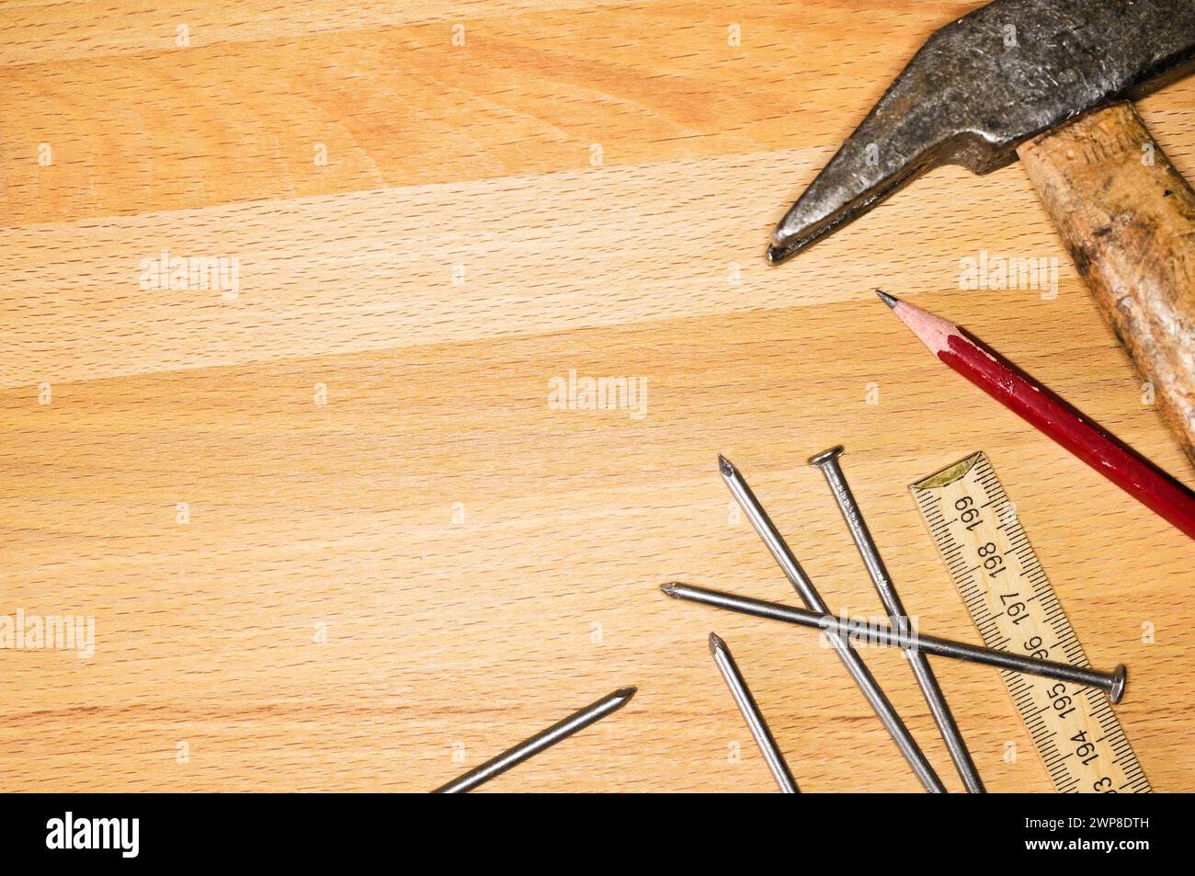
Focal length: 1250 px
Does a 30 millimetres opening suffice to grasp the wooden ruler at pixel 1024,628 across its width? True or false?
true
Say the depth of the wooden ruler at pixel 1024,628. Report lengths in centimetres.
23.8 centimetres
